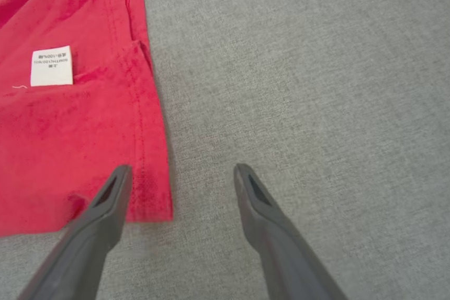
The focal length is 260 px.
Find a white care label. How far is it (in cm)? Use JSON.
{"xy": [51, 60], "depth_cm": 17.3}
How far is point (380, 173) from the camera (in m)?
0.12
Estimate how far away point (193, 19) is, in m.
0.18
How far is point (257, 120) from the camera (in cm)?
14.4
